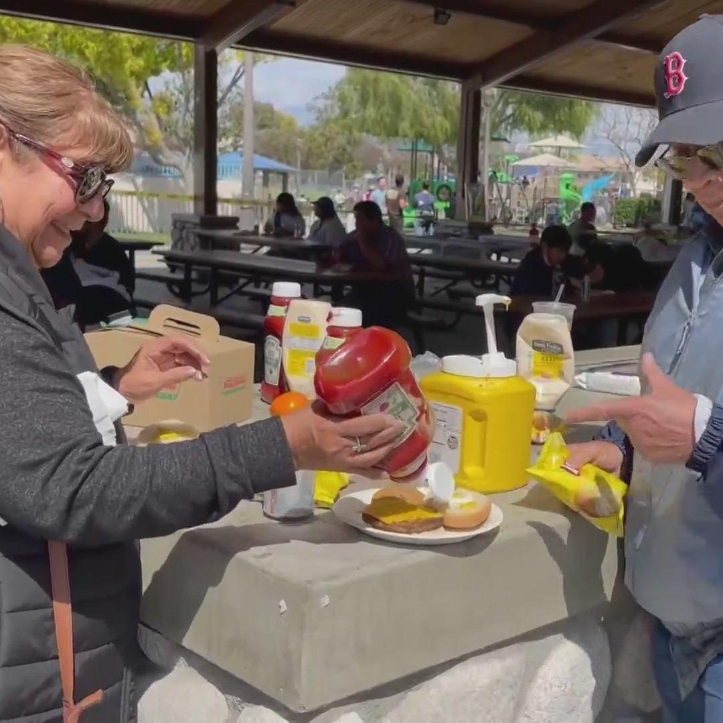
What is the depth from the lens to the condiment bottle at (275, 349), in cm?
219.1
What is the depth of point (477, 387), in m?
1.89
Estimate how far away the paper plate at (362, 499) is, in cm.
162.4
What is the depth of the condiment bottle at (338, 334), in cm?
198.6
